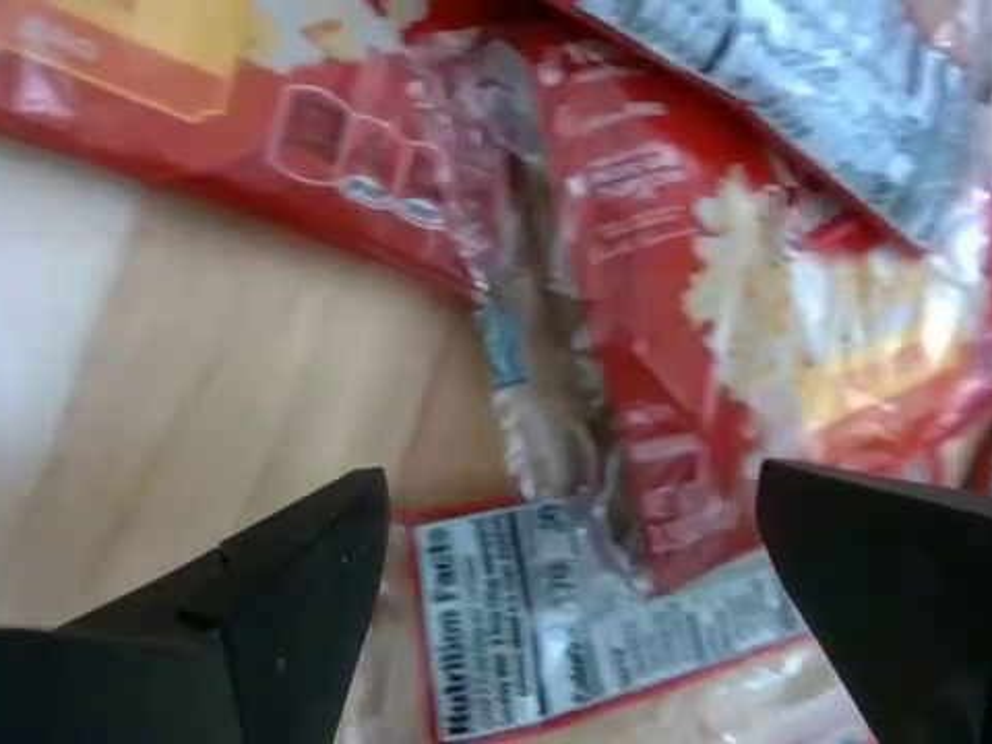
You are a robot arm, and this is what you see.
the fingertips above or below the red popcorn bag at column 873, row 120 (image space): Below
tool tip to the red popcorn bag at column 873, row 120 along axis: 59 mm
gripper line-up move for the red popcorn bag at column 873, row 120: Right 69 mm; up 59 mm
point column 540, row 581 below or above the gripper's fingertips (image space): Below
